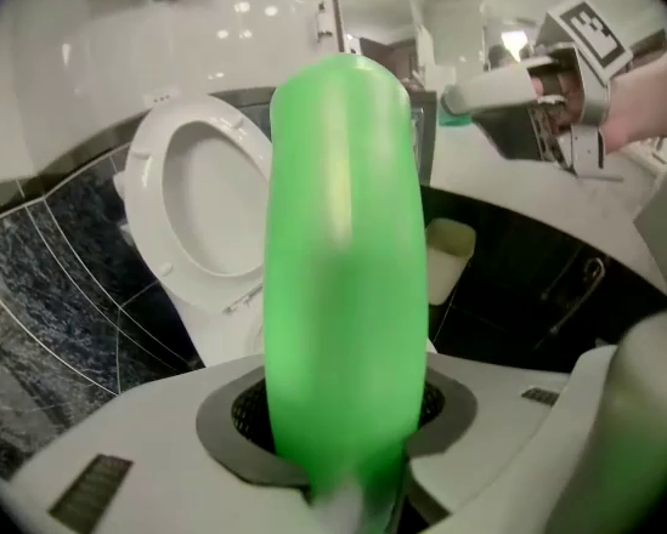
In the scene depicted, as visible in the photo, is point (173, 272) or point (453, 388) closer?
point (453, 388)

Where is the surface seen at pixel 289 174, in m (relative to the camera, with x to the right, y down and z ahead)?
(-0.014, -0.029, 0.052)

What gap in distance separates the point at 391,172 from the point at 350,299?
0.039m

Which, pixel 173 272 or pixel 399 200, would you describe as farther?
pixel 173 272

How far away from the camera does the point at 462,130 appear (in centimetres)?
28.2

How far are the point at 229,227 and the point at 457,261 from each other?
0.699 m

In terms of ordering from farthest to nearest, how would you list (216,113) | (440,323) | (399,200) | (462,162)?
(440,323)
(462,162)
(216,113)
(399,200)

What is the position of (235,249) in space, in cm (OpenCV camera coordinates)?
(-23.2, -3.9, 39.9)

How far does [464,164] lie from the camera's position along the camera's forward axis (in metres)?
0.323

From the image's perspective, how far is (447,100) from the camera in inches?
3.67

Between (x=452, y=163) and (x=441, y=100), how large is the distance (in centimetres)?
32.5

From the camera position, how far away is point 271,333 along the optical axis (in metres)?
0.056

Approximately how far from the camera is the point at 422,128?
1.099 ft

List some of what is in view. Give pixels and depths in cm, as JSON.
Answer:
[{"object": "bottle", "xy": [343, 273], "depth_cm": 4.9}]

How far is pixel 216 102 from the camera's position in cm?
24.2

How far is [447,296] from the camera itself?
2.438 feet

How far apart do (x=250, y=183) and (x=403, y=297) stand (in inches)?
16.70

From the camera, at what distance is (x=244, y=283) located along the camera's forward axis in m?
0.406
